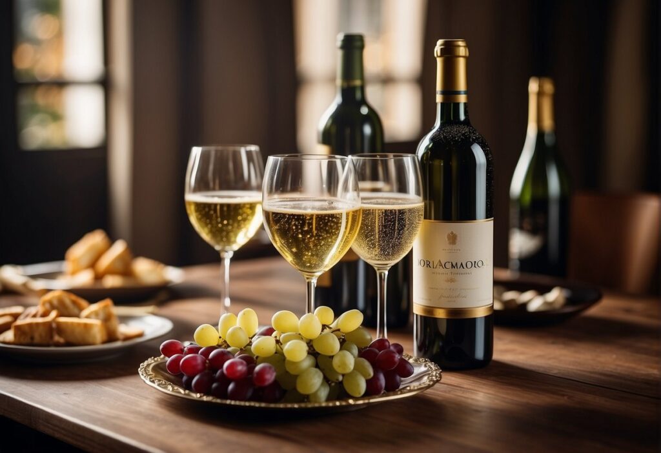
Q: Estimate, in the real 3D scene, the distance from the dark wine bottle located at (455, 227) to the glass of white wine located at (387, 216).
A. 0.062 metres B. 0.110 metres
A: A.
Q: Estimate, in the real 3D scene, the distance from pixel (432, 353) to the bread slice located at (81, 331).
A. 1.358 metres B. 0.680 metres C. 0.341 metres
A: C.
Q: Estimate, in the real 3D scene, the distance from the bottle label located at (454, 269) to the gold serving platter located at (407, 388).
A. 0.135 metres B. 0.068 metres C. 0.034 metres D. 0.269 metres
A: A.
Q: Estimate, in the real 3D scene, the distance from pixel (72, 357) to pixel (201, 217).
A. 0.230 metres B. 0.156 metres
A: A.
Q: From where this photo was taken, how far away is the glass of white wine located at (387, 216)?
A. 0.623 metres B. 1.141 metres
A: B.
Q: Depth to the bread slice located at (81, 331), please.
A. 0.586 metres B. 1.740 metres C. 1.211 metres D. 0.842 metres
A: C.
Q: For this image, determine the depth of the gold serving platter.
A. 7.662 metres B. 3.960 metres C. 1.058 metres D. 2.047 metres
A: C.
